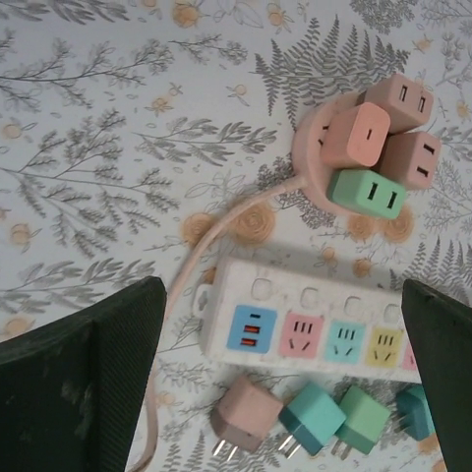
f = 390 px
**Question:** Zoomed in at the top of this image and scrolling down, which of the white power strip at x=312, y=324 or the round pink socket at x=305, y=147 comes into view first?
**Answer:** The round pink socket

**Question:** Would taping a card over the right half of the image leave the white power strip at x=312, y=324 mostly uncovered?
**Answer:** No

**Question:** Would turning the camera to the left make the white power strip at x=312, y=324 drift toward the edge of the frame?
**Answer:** Yes

